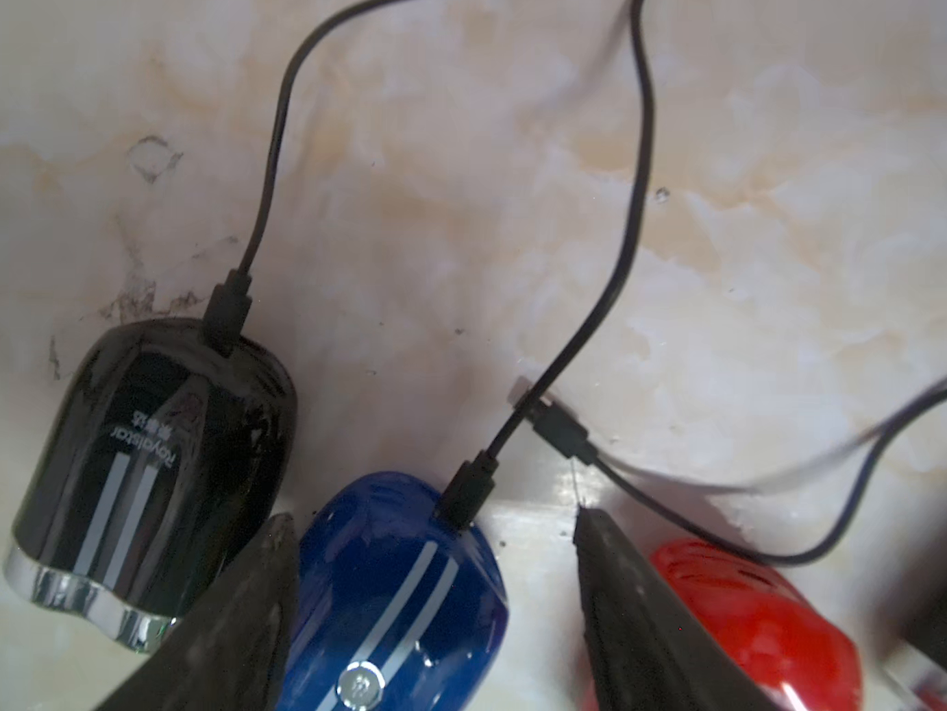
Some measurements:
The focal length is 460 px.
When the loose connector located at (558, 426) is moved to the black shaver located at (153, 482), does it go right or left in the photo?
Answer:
Left.
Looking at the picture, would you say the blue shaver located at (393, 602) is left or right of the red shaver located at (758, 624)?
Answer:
Left.
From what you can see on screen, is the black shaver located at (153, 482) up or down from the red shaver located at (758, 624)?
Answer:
Up.
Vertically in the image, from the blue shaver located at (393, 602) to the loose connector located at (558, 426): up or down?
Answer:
Up.
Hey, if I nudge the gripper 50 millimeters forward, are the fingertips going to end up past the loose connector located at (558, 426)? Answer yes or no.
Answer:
Yes.
